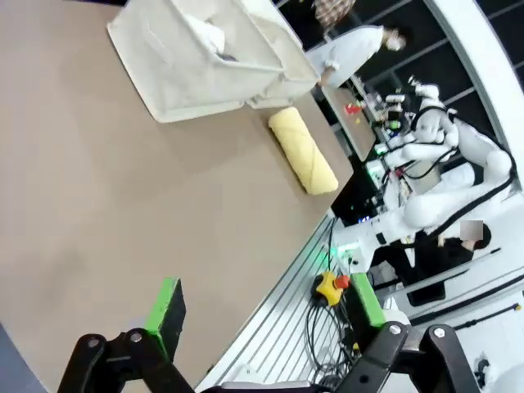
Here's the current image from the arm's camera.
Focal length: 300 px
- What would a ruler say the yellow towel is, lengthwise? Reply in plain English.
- The true length of the yellow towel, not its pixel size, is 8.7 in.
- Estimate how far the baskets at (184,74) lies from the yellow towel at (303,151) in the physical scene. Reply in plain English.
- The yellow towel and the baskets are 14.6 in apart.
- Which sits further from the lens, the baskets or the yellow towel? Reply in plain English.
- Out of the yellow towel and the baskets, the one further from the camera is the yellow towel.
